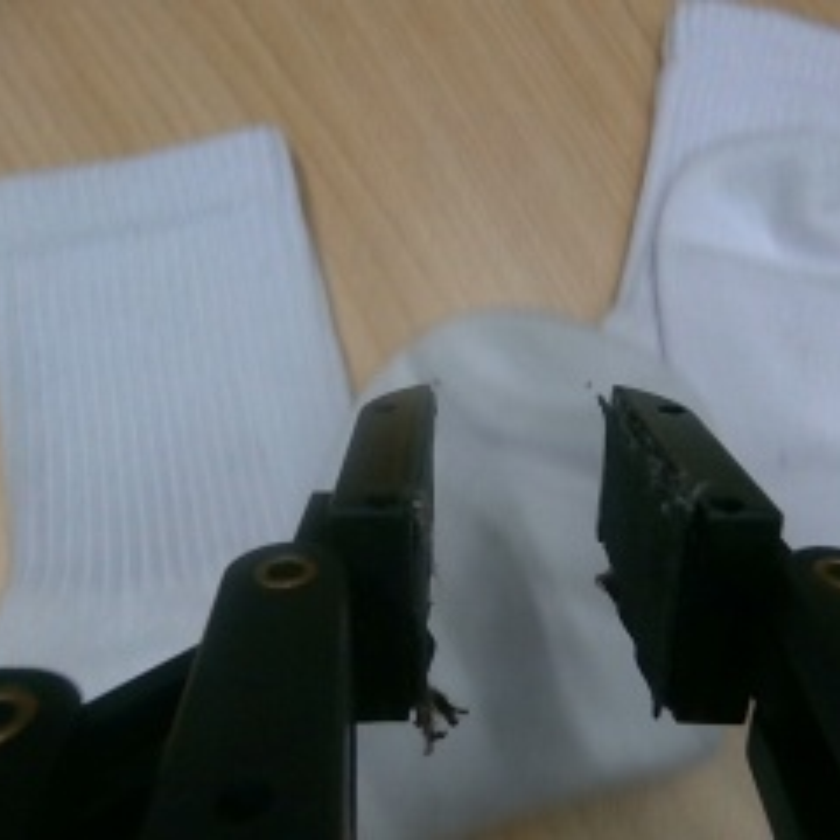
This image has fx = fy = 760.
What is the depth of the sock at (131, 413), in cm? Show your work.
True size ≈ 7.0 cm
Opposite edges: (0, 418), (343, 407)
Apparent size = sqrt((343 - 0)^2 + (418 - 407)^2) = 343 px
Depth = focal length * true size / apparent size = 760 * 7.0 / 343 = 15.5 cm
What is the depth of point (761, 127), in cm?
20.1
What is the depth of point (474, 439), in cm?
16.0
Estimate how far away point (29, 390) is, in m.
0.157
